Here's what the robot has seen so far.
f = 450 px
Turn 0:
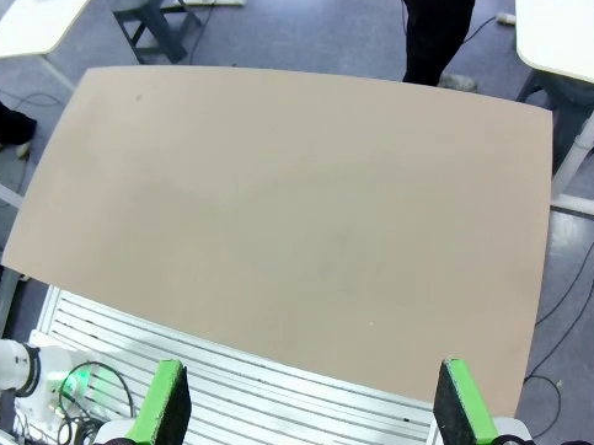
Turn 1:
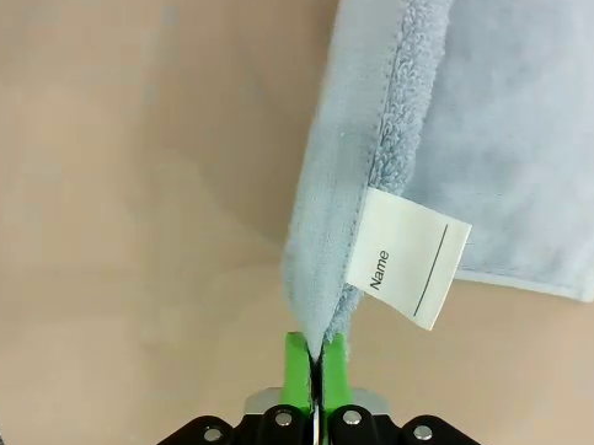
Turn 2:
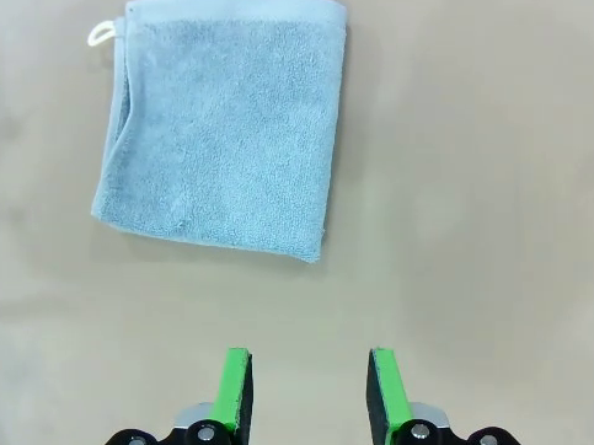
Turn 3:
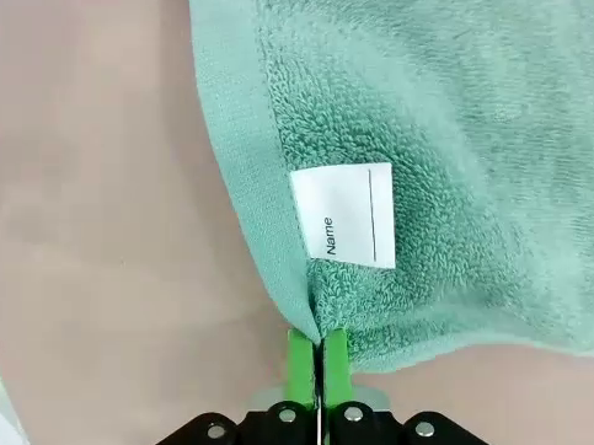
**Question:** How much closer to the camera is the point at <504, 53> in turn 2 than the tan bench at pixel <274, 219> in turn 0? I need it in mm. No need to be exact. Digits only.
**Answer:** 550

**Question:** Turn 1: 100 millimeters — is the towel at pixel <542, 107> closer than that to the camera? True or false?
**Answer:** False

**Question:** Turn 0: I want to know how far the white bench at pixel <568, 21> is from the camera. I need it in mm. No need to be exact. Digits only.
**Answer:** 868

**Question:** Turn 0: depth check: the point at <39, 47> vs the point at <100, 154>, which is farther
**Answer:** point at <39, 47>

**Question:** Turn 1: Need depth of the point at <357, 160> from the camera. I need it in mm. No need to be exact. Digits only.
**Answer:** 128

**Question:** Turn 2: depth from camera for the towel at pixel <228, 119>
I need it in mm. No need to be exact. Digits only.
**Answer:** 322

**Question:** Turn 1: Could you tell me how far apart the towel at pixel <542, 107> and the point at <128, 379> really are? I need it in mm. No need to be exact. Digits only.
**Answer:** 304

